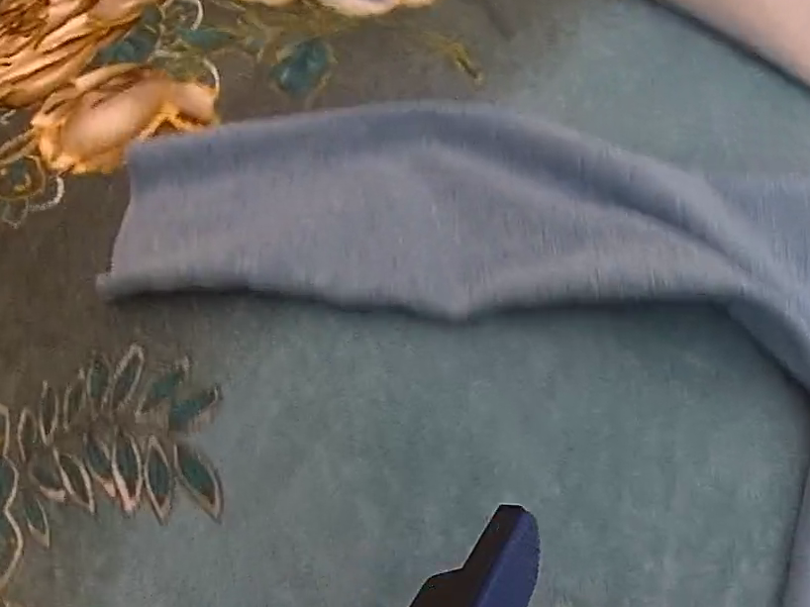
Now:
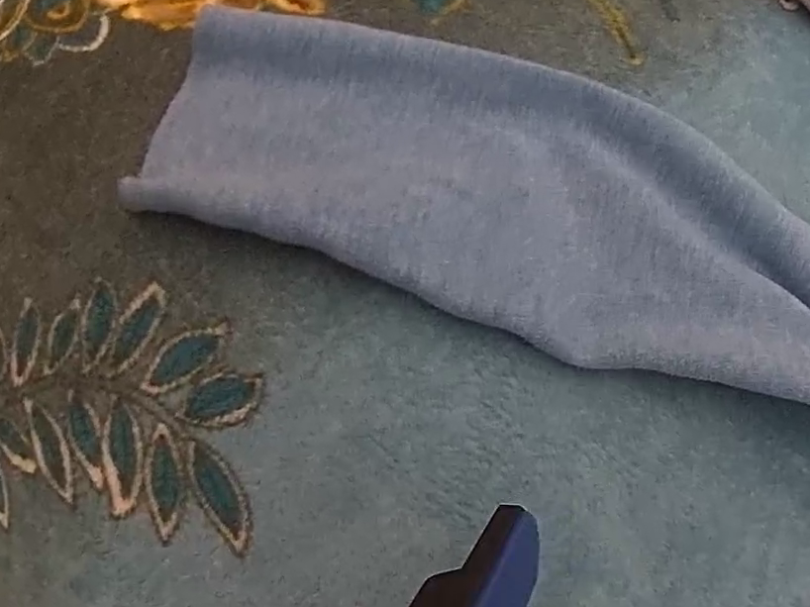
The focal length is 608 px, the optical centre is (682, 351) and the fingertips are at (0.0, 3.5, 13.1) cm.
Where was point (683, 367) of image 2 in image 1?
[544, 297]
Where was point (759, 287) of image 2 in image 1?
[605, 221]
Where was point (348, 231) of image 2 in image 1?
[258, 263]
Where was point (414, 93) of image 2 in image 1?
[296, 157]
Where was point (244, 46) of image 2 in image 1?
[165, 163]
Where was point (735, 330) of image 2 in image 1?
[586, 257]
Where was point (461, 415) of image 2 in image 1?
[368, 377]
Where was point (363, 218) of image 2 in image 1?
[269, 253]
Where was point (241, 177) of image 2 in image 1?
[181, 254]
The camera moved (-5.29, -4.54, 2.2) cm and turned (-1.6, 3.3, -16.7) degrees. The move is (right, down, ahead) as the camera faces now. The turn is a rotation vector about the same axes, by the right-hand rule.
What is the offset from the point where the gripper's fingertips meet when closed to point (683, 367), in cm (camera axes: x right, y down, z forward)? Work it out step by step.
In image 1: (544, 297)
Lens distortion: small
Without the rotation = (544, 297) rotated by (1.6, -3.3, 16.7) degrees = (531, 236)
Parallax in x = 531 - 683 = -152 px
Pixels from centre = 531 - 682 = -151 px
Depth = (focal length * move right - pixels from centre * move ahead) / parallax = (608 * (-5.29) - (-151) * 2.2) / (-152) = (-3216.32 - (-332.2)) / (-152) = -2884.12 / (-152) = 19.0 cm
Right of the camera = (x - centre x) * depth / focal length = (683 - 682) * 19.0 / 608 = 0.0 cm
Down from the camera = (y - centre y) * depth / focal length = (367 - 351) * 19.0 / 608 = 0.5 cm
Offset = (right, down, depth) - fingertips = (0.0, 0.5, 19.0) - (0.0, 3.5, 13.1) = (0.0, -3.0, 5.9) cm
Between the fingers? no
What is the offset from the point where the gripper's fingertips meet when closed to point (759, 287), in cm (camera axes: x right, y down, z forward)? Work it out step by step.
In image 1: (605, 221)
Lens distortion: small
Without the rotation = (605, 221) rotated by (1.6, -3.3, 16.7) degrees = (613, 180)
Parallax in x = 613 - 759 = -146 px
Pixels from centre = 613 - 682 = -69 px
Depth = (focal length * move right - pixels from centre * move ahead) / parallax = (608 * (-5.29) - (-69) * 2.2) / (-146) = (-3216.32 - (-151.8)) / (-146) = -3064.52 / (-146) = 21.0 cm
Right of the camera = (x - centre x) * depth / focal length = (759 - 682) * 21.0 / 608 = 2.7 cm
Down from the camera = (y - centre y) * depth / focal length = (287 - 351) * 21.0 / 608 = -2.2 cm
Offset = (right, down, depth) - fingertips = (2.7, -2.2, 21.0) - (0.0, 3.5, 13.1) = (2.7, -5.7, 7.9) cm
Between the fingers? no
